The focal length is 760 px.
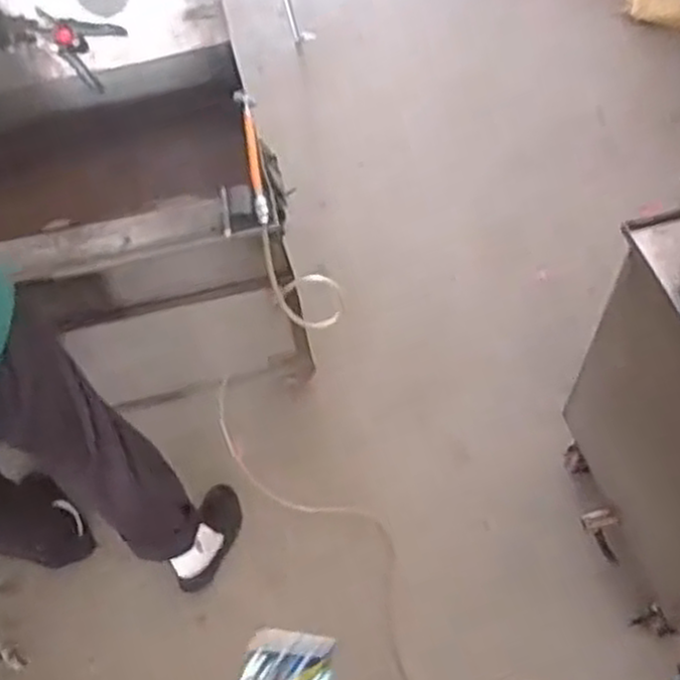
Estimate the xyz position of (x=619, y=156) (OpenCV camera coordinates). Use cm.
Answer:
(82.2, -52.3, 229.3)

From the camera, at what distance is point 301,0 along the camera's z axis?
2661 millimetres

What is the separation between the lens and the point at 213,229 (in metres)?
1.29

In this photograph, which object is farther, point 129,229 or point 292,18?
point 292,18

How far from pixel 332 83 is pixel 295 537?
1.60m

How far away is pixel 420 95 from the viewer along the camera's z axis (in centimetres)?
266.3

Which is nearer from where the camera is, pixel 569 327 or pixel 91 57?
pixel 91 57

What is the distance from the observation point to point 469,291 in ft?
6.86

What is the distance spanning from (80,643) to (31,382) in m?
0.71

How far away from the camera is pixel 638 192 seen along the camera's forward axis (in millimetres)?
2133

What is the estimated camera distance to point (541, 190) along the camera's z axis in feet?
7.47

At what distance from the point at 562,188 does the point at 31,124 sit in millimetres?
1428

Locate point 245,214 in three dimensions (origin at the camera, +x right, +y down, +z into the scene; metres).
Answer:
(-0.151, -0.196, 1.270)

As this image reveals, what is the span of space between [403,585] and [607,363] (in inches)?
24.48

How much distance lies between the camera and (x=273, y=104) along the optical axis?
96.64 inches

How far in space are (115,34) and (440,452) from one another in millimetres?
1102

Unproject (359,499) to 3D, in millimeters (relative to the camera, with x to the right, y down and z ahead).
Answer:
(46, 373, 1724)

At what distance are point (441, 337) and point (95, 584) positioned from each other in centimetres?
103.4

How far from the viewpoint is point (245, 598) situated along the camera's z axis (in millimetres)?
1545

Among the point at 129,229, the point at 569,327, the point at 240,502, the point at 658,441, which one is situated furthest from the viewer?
the point at 569,327

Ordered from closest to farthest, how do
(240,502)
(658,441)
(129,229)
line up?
(129,229)
(658,441)
(240,502)

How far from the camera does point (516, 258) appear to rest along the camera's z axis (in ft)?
6.93

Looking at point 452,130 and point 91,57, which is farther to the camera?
point 452,130
